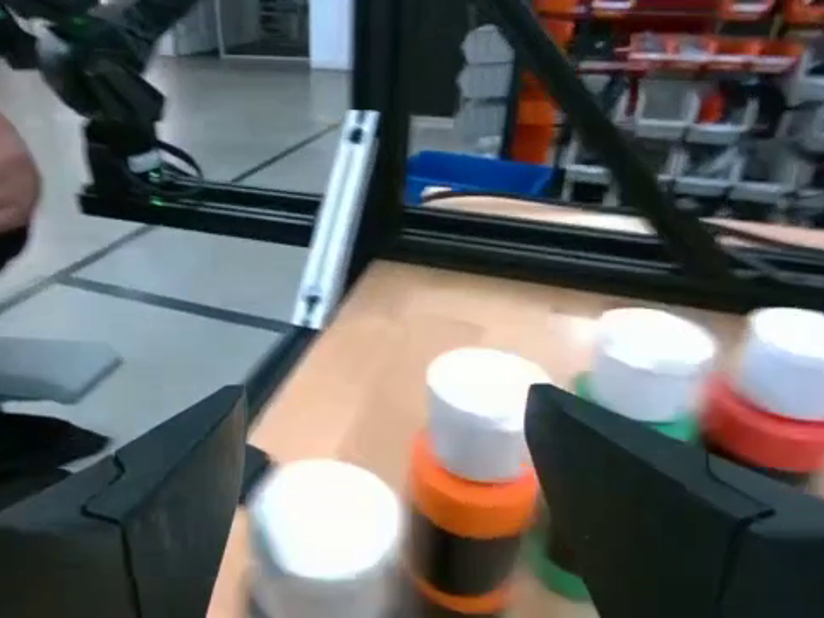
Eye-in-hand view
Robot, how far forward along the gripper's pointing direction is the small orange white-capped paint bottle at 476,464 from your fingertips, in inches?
About 0.6 inches.
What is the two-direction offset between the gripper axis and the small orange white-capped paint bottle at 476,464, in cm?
Right 2.4 centimeters / down 2.4 centimeters.
